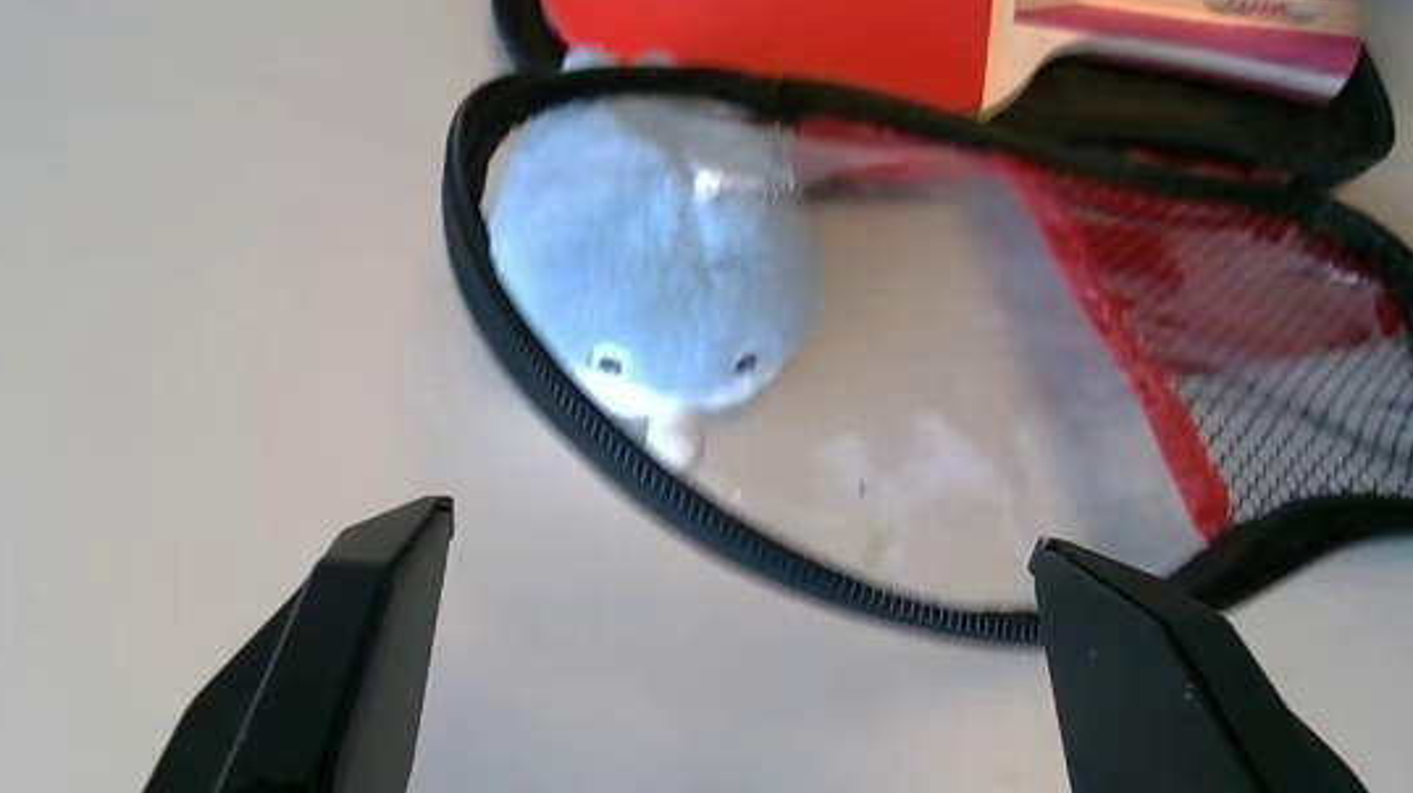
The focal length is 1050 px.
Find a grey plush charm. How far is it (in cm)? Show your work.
Position in the image: (647, 224)
Endpoints: (537, 120), (786, 360)
Apparent size = sqrt((786 - 537)**2 + (360 - 120)**2) = 346 px
Physical size ~ 8.0 cm
Depth = focal length * physical size / apparent size = 1050 * 8.0 / 346 = 24.3 cm
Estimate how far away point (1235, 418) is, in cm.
28.3
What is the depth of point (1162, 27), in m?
0.319
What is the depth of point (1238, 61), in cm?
31.8
